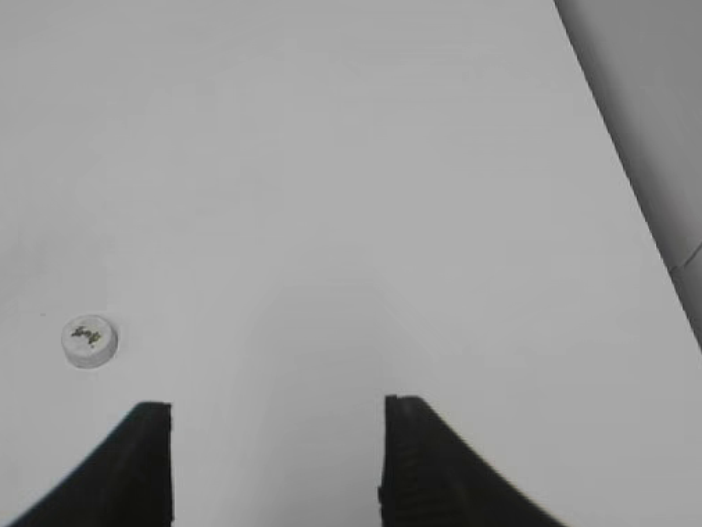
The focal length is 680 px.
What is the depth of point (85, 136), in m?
0.501
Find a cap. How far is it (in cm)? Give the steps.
Pixel: (89, 339)
Opposite edges: (65, 350), (115, 331)
Size in the image = sqrt((115 - 65)^2 + (350 - 331)^2) = 53 px
Real size: about 2.9 cm
Depth = focal length * real size / size in the image = 680 * 2.9 / 53 = 37.2 cm
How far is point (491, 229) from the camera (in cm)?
46.0
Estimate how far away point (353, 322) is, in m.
0.412
